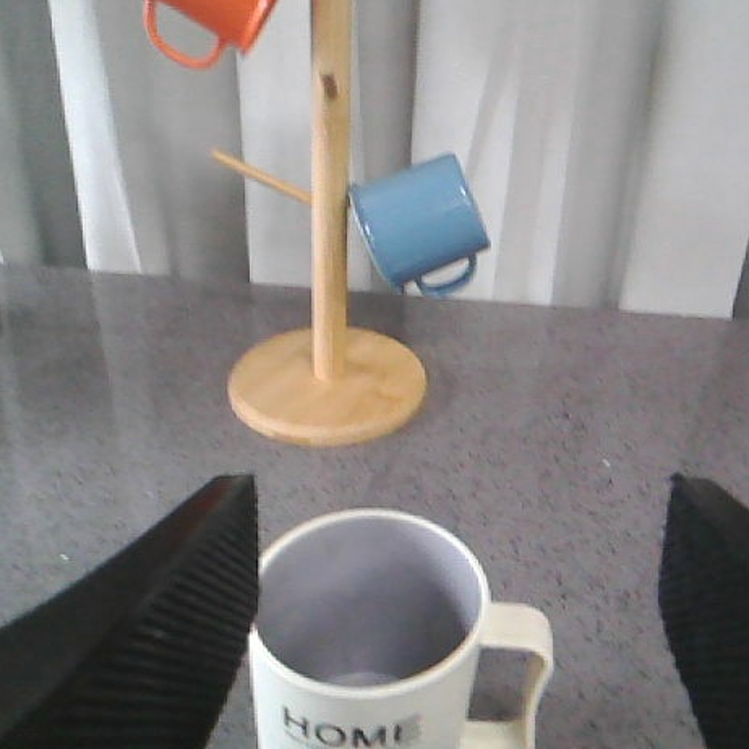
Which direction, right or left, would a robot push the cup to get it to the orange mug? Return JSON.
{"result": "left"}
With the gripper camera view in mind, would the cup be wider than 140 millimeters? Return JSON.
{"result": false}
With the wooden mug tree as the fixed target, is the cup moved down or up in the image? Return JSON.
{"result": "down"}
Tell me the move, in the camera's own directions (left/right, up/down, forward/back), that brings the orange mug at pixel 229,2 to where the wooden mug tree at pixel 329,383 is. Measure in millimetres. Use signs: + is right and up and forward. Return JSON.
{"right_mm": 28, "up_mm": -199, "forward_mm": 127}
